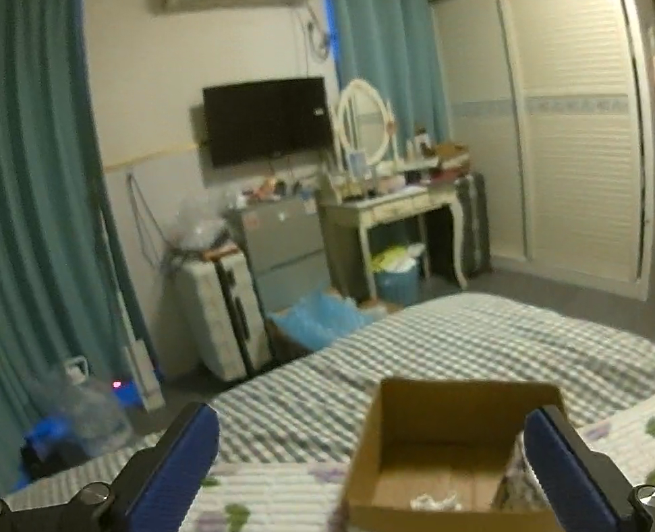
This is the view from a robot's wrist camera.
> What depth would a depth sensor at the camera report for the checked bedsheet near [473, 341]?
69 centimetres
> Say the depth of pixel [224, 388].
194 centimetres
